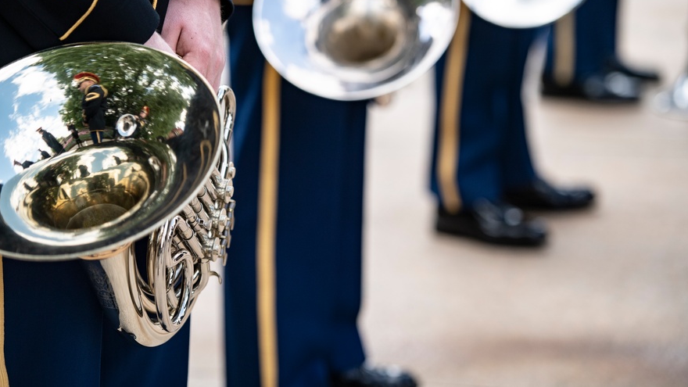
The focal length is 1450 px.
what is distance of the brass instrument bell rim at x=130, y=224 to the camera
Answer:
Roughly 1.439 meters
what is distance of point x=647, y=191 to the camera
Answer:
Roughly 3.450 meters
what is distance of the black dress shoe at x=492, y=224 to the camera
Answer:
Roughly 3.131 meters
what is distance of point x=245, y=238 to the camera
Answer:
Roughly 2.257 meters
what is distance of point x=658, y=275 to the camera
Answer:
Roughly 2.941 meters
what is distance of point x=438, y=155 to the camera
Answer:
Roughly 3.204 meters
